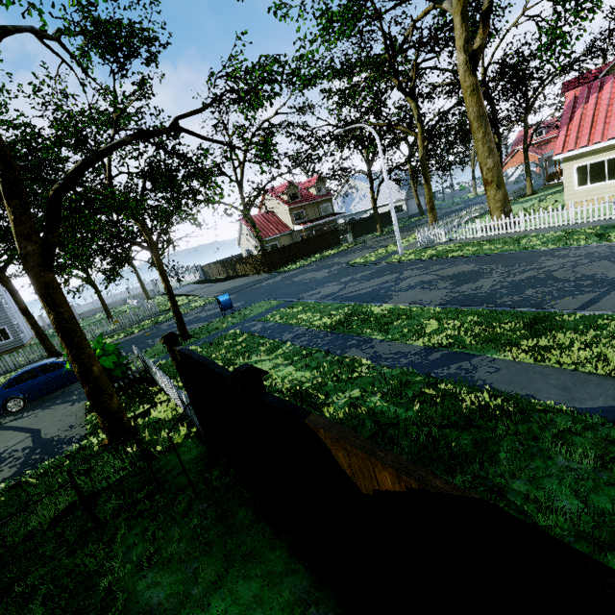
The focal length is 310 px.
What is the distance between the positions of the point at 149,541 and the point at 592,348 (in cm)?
838

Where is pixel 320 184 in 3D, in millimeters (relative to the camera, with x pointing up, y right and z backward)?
(17455, 1834, -43469)

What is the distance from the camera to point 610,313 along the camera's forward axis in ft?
22.8

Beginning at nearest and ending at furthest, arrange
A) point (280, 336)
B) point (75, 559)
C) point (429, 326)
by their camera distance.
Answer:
point (75, 559)
point (429, 326)
point (280, 336)

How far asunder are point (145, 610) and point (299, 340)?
7849 mm

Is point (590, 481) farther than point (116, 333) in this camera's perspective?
No

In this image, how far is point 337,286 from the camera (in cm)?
1769

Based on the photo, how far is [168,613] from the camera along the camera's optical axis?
3434 mm

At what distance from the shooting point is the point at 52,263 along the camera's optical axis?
6242 millimetres

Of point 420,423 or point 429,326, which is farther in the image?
point 429,326

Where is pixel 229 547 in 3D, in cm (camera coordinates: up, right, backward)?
(-311, -102, -399)

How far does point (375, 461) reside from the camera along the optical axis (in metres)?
1.67

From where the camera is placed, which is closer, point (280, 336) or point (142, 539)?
point (142, 539)

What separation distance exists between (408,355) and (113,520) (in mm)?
6711

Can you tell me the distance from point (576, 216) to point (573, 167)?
366cm

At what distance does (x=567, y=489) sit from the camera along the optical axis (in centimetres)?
350

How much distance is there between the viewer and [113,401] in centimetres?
696

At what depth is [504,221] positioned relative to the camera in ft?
58.4

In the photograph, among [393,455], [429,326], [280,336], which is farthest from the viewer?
[280,336]

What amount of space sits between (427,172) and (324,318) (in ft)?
70.9

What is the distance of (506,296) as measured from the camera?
383 inches

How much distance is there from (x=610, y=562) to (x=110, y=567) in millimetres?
5825

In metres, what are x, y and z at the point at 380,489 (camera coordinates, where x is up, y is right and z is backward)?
(-1.05, 0.42, -1.77)
